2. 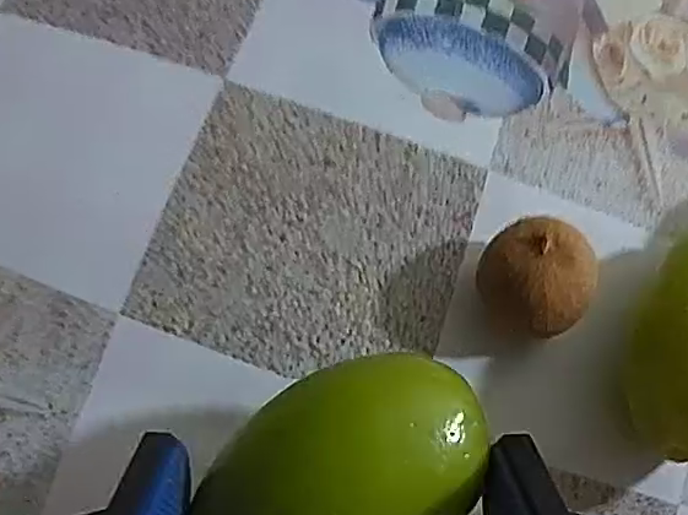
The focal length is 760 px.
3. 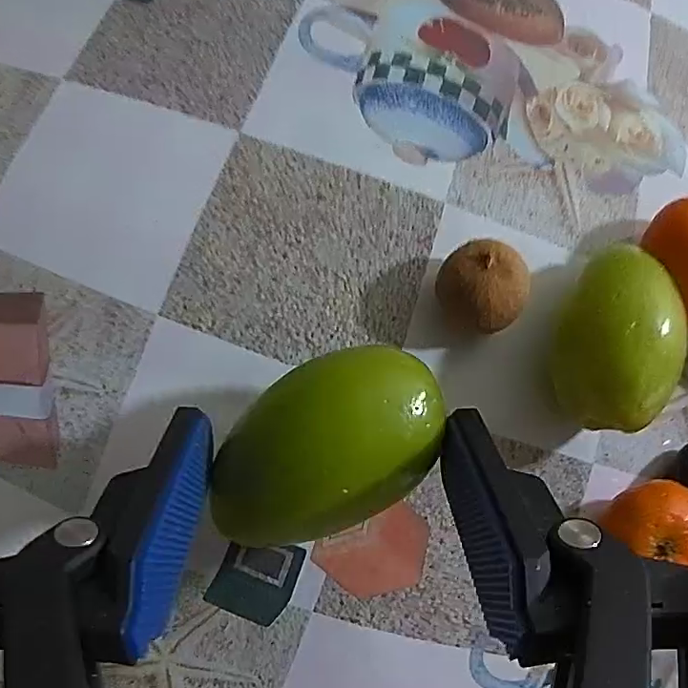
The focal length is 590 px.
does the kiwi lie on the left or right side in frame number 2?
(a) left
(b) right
(b) right
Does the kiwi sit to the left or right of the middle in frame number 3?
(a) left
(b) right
(b) right
